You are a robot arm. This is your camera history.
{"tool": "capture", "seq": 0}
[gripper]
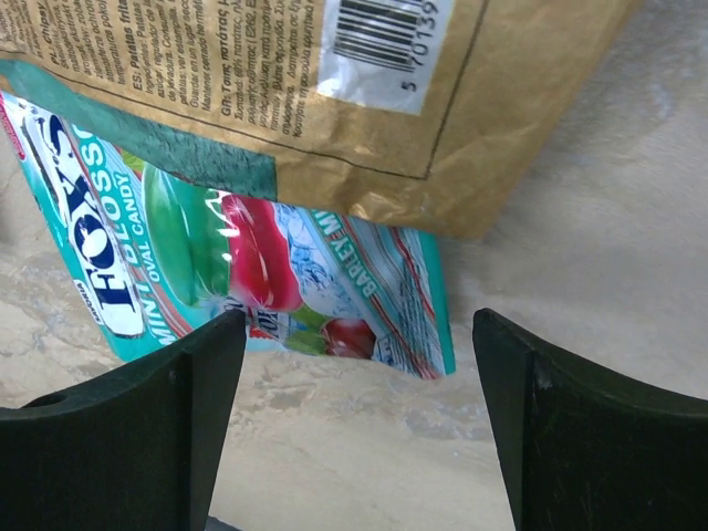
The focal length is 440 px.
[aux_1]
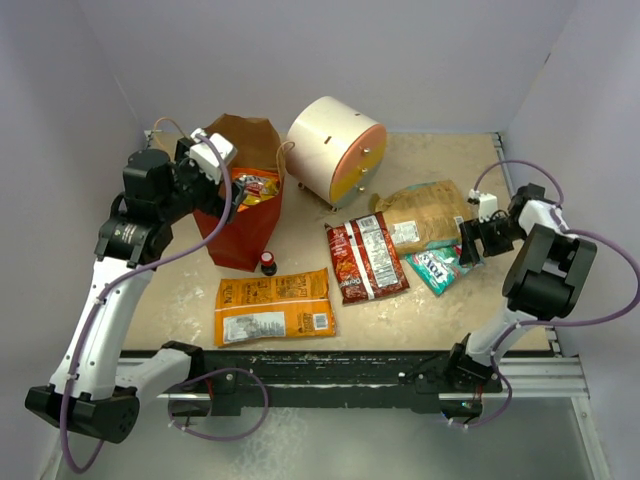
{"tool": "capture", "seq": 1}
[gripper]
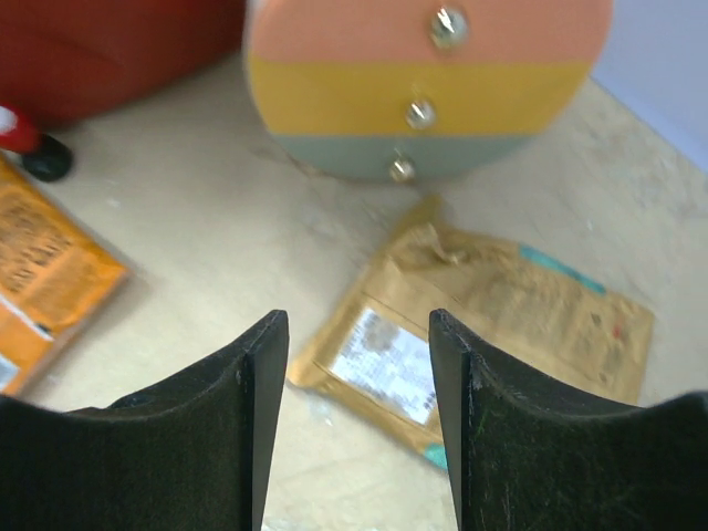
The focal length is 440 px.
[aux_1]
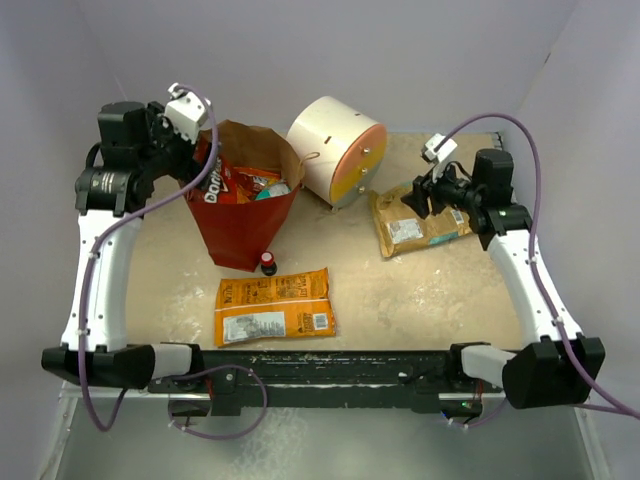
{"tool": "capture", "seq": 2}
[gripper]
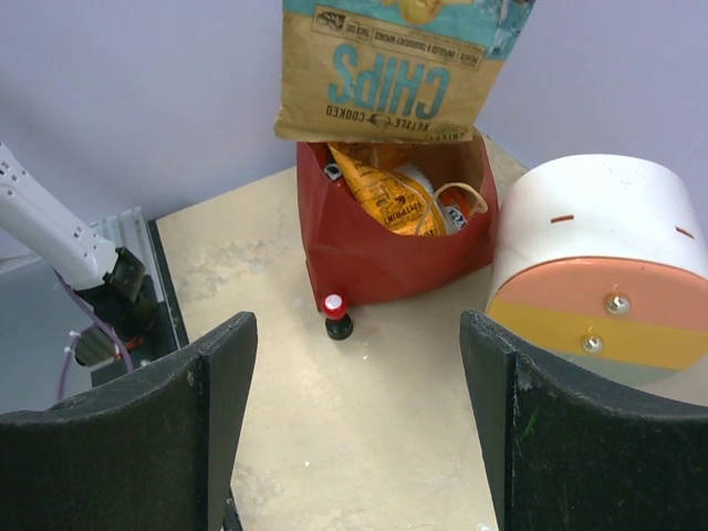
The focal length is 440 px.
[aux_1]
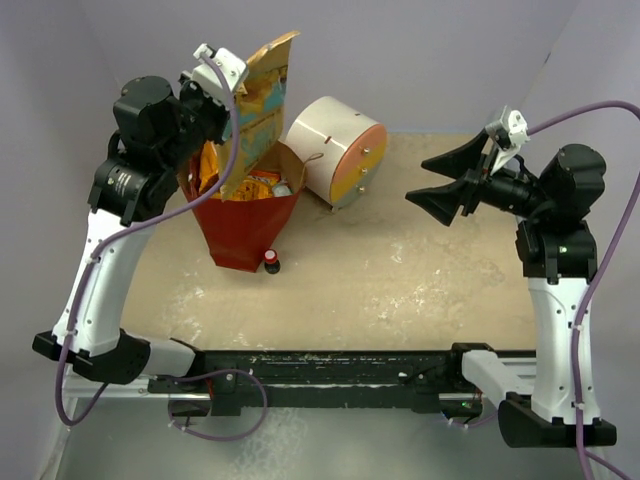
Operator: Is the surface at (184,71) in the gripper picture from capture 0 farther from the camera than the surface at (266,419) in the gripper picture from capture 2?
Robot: no
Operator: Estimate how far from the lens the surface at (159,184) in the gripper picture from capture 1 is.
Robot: about 0.418 m
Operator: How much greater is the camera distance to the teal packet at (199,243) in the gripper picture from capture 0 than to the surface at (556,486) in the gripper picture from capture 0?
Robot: about 0.043 m
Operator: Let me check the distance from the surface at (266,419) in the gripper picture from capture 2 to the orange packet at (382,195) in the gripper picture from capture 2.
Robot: about 0.349 m
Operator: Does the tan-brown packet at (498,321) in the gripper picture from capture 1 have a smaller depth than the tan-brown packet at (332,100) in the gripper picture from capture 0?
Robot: no
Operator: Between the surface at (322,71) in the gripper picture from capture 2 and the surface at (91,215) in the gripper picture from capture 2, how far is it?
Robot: about 0.676 m
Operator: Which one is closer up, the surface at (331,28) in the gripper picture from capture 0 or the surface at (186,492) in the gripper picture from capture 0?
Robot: the surface at (331,28) in the gripper picture from capture 0
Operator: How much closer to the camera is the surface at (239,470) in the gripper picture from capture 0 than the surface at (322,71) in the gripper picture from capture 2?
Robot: 0.136 m
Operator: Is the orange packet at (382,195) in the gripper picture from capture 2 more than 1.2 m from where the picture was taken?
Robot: no
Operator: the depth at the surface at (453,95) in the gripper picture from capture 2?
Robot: about 0.413 m
